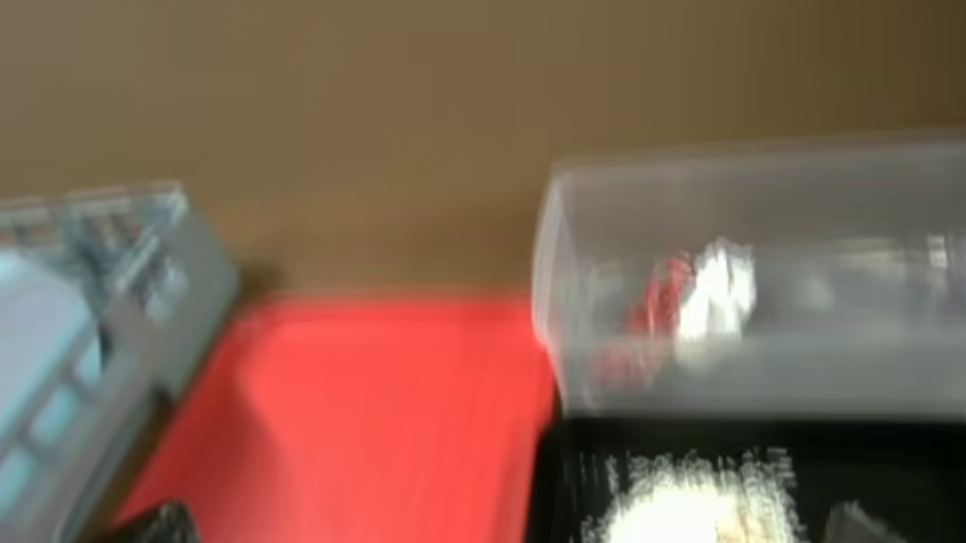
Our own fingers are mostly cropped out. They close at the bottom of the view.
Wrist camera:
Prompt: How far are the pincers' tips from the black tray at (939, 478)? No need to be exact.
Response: 40 centimetres

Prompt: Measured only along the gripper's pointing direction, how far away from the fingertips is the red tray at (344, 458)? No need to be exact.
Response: 31 centimetres

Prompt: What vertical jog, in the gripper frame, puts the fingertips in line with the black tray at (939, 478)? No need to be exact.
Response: down: 19 centimetres

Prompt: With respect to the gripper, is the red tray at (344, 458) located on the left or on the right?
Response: left

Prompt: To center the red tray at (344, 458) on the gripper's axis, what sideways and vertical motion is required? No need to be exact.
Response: left: 12 centimetres; down: 23 centimetres

